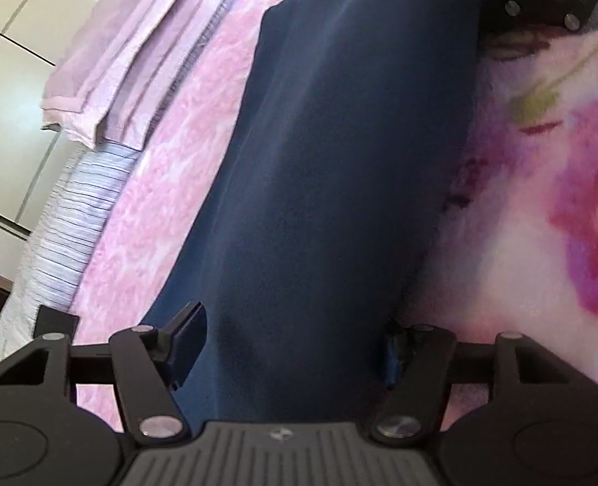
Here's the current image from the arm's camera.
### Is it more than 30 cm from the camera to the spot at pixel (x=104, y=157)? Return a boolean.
true

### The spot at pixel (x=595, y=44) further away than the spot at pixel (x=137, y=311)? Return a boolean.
false

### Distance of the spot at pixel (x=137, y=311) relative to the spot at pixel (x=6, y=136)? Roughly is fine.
247 cm

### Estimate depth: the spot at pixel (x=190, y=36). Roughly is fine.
78 cm

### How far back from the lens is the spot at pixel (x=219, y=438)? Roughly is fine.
6 cm

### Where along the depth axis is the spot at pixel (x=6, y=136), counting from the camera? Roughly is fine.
205 cm

